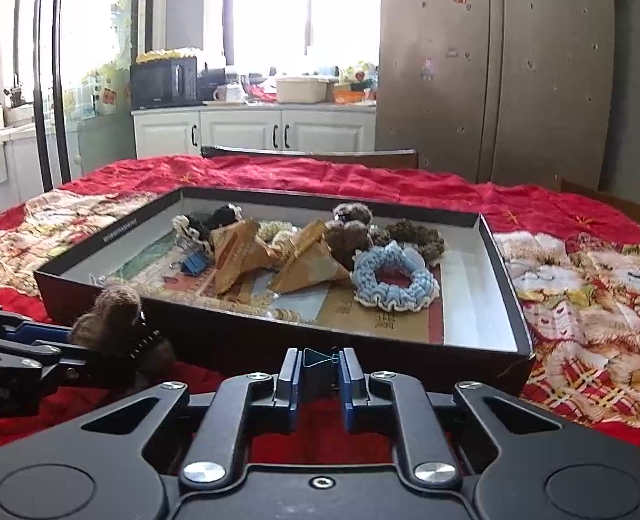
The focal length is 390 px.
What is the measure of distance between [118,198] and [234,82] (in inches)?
68.46

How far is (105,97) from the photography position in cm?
183.4

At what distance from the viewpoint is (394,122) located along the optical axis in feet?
4.41

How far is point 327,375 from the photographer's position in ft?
0.41

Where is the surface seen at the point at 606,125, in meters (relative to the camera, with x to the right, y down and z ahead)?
(1.078, -0.511, 1.128)

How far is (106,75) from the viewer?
1.80 m

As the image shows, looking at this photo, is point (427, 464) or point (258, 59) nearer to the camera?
point (427, 464)

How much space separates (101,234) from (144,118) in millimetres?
1954

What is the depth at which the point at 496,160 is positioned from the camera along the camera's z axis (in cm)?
129.9

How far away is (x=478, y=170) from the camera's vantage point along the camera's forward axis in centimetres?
133.3

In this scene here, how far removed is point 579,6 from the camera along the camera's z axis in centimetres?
96.7

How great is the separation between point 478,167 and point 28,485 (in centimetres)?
147.7

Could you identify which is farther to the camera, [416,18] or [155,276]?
[416,18]

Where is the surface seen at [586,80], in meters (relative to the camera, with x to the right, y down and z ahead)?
(0.974, -0.658, 1.085)

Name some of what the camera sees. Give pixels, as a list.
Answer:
- small binder clip [319,358]

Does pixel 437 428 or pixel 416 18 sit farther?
pixel 416 18

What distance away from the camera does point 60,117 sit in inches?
59.96

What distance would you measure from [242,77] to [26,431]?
2129 millimetres
